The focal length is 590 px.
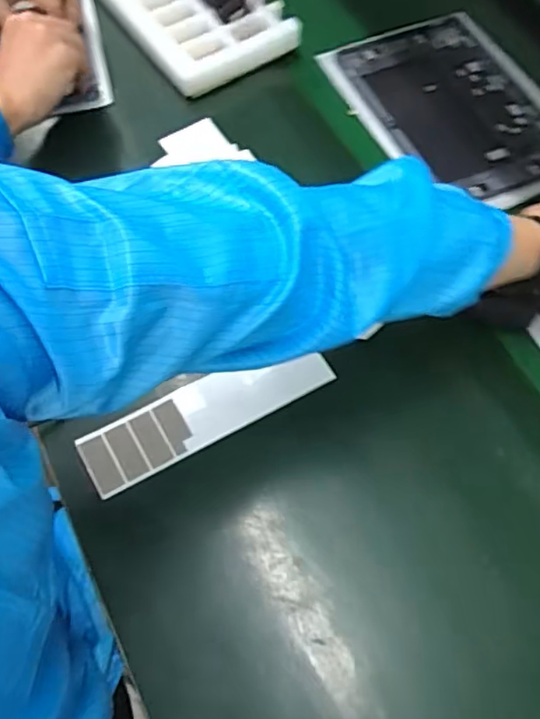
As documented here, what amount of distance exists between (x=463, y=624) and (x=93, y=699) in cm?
27.5

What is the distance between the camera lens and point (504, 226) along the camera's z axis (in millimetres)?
435

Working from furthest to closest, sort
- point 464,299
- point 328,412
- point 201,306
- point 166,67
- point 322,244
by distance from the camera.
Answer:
point 166,67, point 328,412, point 464,299, point 322,244, point 201,306

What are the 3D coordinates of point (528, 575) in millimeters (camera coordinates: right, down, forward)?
(194, 162, 422)

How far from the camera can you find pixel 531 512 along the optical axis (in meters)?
0.443

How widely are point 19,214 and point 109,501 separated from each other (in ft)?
0.885

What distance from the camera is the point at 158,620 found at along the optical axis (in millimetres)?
418

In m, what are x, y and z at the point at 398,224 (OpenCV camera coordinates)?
(0.082, -0.084, 0.386)

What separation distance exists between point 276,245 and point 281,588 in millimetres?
250

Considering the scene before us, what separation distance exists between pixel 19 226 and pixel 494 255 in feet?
1.035

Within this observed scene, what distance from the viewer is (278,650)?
407 mm

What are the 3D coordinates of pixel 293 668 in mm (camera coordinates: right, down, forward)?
(17, 223, 402)

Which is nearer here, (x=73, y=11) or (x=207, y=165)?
(x=207, y=165)

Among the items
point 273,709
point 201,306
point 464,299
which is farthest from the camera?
point 464,299

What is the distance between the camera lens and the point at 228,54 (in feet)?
2.256

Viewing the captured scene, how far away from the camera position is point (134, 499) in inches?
18.31

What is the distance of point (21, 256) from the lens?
0.833ft

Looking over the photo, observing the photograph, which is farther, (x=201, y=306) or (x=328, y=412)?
(x=328, y=412)

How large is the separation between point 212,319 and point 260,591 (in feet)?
0.727

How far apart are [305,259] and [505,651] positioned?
1.017 feet

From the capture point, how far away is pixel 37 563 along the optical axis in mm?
314

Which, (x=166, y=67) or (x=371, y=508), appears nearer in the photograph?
(x=371, y=508)

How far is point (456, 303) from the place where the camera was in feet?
1.429
